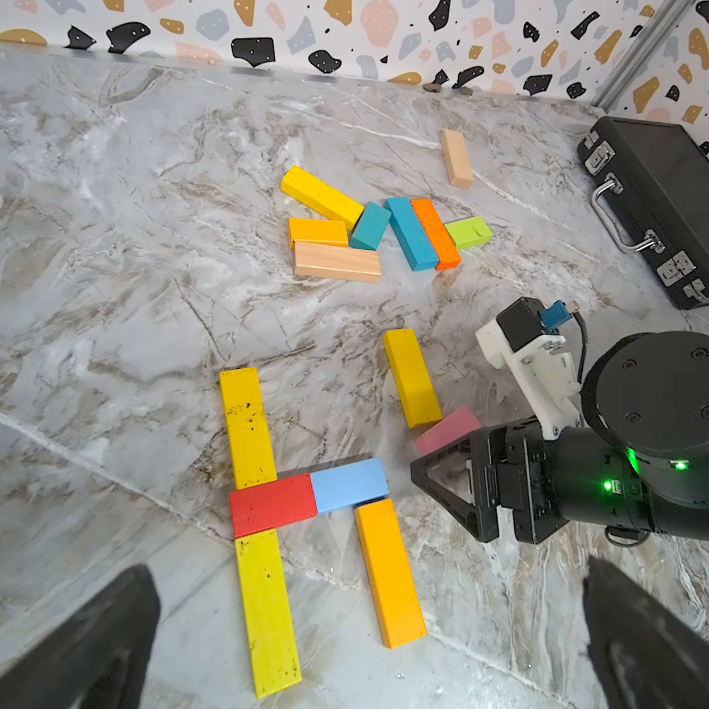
Compute the distance between the fingertips and the light blue block located at (344, 486).
Options: 24.7 centimetres | 15.1 centimetres
Answer: 24.7 centimetres
Please say distance from gripper finger tip until the yellow block located at (391, 576).
Options: 12.9 centimetres | 91.3 centimetres | 24.8 centimetres | 47.6 centimetres
Answer: 24.8 centimetres
left or right of the gripper, the red block located at (275, 505)?
Options: left | right
Answer: left
Please estimate how far the red block located at (275, 505) lies ahead of the gripper tips along its pointing axis.
Options: 16.8 centimetres | 8.6 centimetres | 32.8 centimetres | 64.1 centimetres
Answer: 16.8 centimetres
